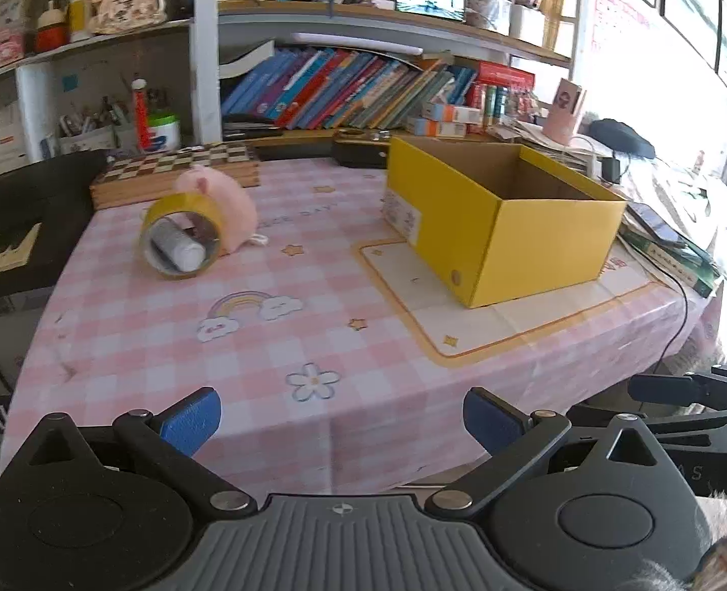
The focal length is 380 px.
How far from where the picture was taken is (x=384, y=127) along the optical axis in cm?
84.6

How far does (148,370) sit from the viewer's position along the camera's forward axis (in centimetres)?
26.7

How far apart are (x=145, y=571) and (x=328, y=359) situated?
265 mm

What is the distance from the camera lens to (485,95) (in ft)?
2.90

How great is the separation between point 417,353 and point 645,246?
1.722ft

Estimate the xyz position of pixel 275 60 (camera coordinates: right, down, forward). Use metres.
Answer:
(-0.177, -0.496, 0.670)

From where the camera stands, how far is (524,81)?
90.7cm

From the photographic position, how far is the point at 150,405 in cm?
24.1

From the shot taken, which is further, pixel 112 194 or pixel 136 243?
pixel 112 194

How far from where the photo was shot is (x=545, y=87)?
1.06 meters

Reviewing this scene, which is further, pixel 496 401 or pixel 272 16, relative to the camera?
pixel 272 16

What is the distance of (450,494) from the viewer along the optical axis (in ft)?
0.20

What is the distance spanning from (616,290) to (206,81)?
0.75m

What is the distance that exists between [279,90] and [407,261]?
535mm

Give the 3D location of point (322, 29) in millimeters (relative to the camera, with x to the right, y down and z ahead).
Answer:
(-85, -628, 730)

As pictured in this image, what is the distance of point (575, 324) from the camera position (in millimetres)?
368

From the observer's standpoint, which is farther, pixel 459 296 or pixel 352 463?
pixel 459 296
